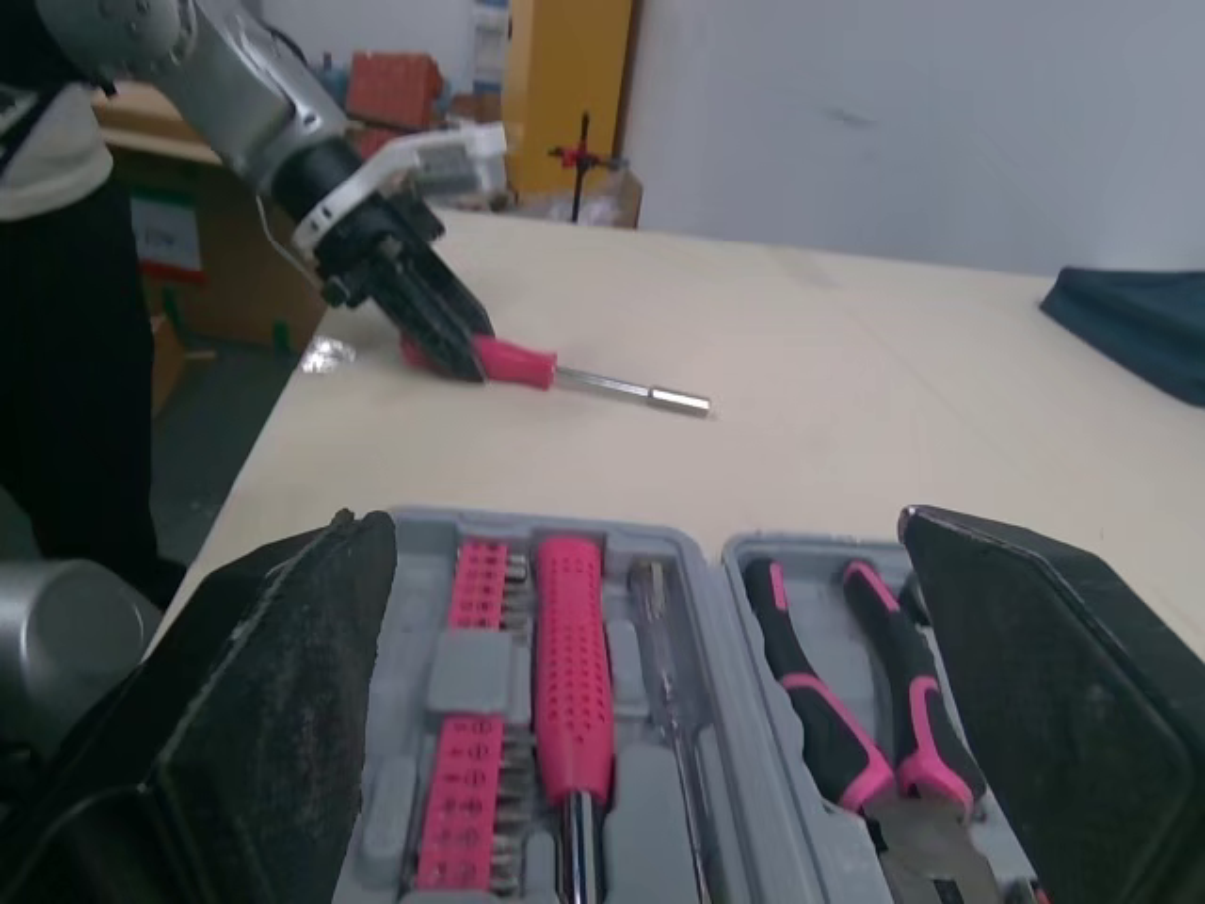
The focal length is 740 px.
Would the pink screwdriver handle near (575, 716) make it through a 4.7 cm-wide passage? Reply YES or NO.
YES

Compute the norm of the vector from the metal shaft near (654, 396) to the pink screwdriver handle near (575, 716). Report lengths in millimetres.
About 240 mm apart.

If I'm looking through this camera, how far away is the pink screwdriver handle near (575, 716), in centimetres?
Roughly 19.7 cm from the viewpoint.

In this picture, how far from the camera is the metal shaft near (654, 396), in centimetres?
Looks like 41.1 cm.

